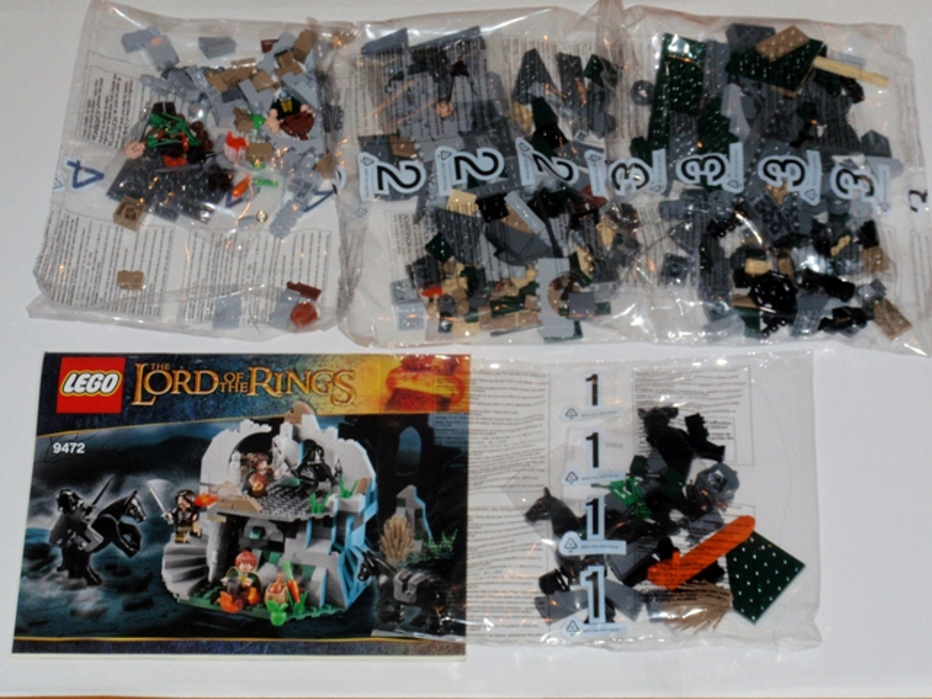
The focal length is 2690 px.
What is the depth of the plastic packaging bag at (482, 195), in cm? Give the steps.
Endpoints: (482, 10), (482, 342)
Physical size ≈ 20.8 cm
Size in pixels = 342 - 10 = 332 px
Depth = focal length * physical size / size in pixels = 2690 * 20.8 / 332 = 168.5 cm
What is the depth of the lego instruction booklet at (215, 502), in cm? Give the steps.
Endpoints: (27, 502), (465, 502)
Physical size ≈ 25.7 cm
Size in pixels = 465 - 27 = 438 px
Depth = focal length * physical size / size in pixels = 2690 * 25.7 / 438 = 157.8 cm
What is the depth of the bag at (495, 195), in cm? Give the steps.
Endpoints: (477, 10), (477, 340)
Physical size ≈ 20.7 cm
Size in pixels = 340 - 10 = 330 px
Depth = focal length * physical size / size in pixels = 2690 * 20.7 / 330 = 168.7 cm
